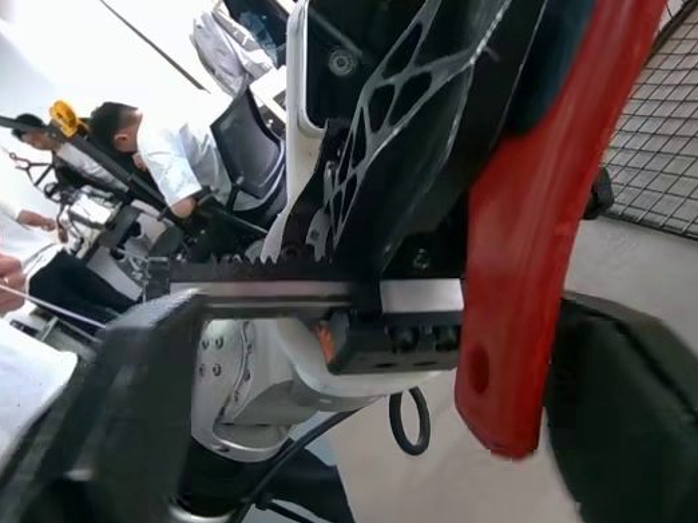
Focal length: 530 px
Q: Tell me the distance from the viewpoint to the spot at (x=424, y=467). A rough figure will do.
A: About 27 cm
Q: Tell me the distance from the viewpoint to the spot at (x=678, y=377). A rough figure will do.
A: About 7 cm
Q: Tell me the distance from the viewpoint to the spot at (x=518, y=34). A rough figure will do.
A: About 7 cm
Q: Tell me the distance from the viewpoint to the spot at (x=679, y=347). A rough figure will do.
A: About 7 cm
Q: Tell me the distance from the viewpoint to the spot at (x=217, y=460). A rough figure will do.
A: About 25 cm
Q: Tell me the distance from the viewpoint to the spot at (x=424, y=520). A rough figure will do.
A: About 25 cm
